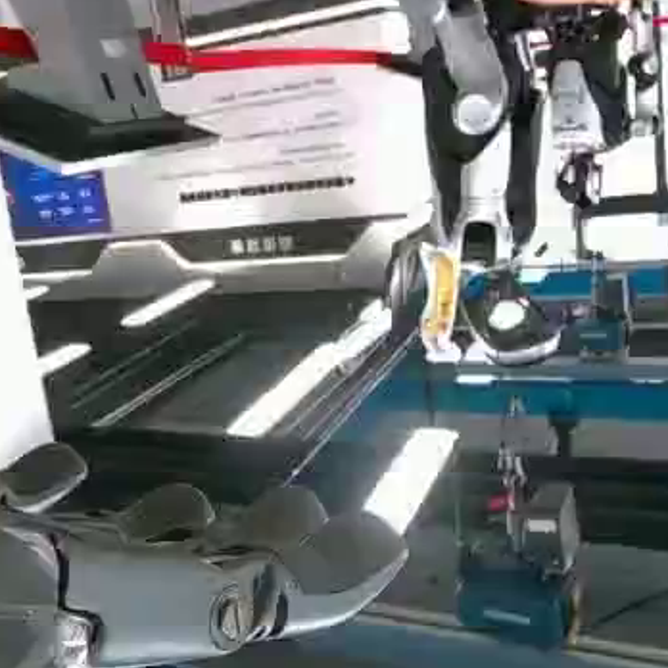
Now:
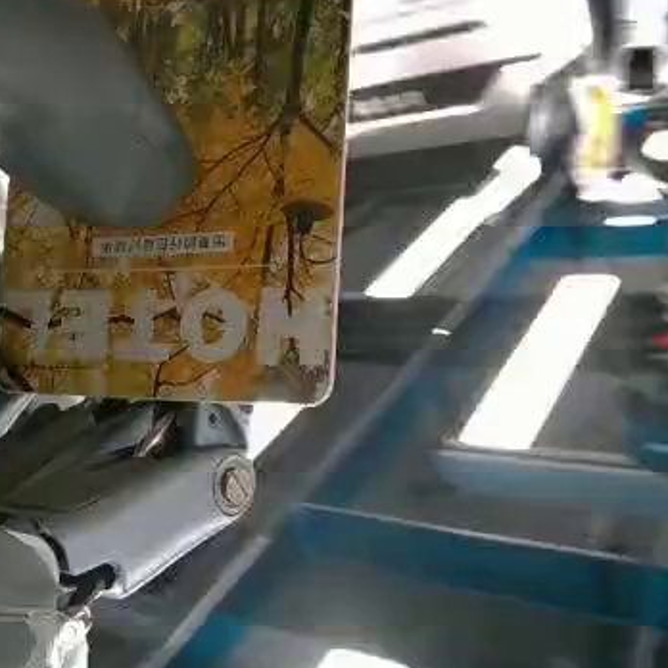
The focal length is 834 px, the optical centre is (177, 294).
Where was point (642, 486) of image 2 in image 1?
[474, 651]
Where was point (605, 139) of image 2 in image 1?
[449, 303]
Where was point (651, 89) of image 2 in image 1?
[491, 261]
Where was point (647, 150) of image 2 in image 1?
[488, 316]
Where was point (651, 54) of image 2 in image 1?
[494, 228]
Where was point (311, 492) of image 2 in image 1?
hidden
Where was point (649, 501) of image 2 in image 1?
out of view
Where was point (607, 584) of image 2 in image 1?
out of view
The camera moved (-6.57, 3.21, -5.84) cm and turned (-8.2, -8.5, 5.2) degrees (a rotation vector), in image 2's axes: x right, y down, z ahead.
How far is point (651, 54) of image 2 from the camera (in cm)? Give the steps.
Same point in image 1: (494, 228)
Lens distortion: small
With the camera's turn undone = (494, 228) rotated by (8.2, 8.5, -5.2) degrees = (642, 59)
Disparity in x = 642 - 651 = -9 px, too small to triangulate
Estimated depth: about 165.9 cm
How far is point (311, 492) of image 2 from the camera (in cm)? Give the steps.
Same point in image 1: hidden, so can't triangulate
Estimated depth: about 270.7 cm
